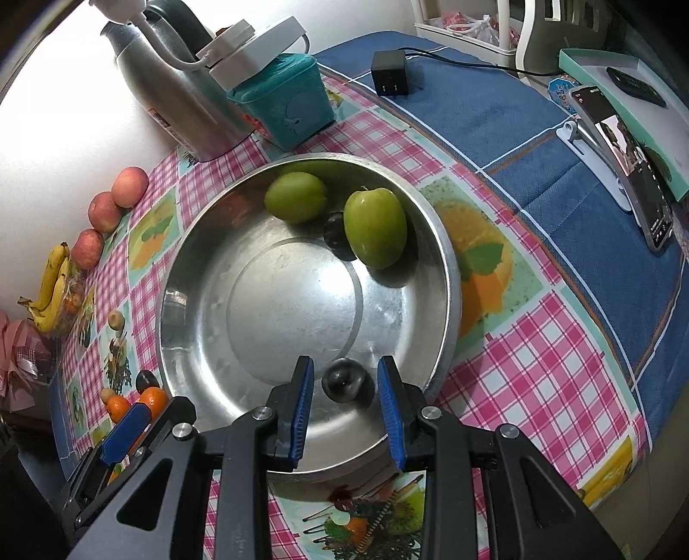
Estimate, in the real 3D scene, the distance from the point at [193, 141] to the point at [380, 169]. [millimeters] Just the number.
257
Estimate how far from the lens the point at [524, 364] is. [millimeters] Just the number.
131
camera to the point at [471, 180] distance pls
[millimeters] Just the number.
177
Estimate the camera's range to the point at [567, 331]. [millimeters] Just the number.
126
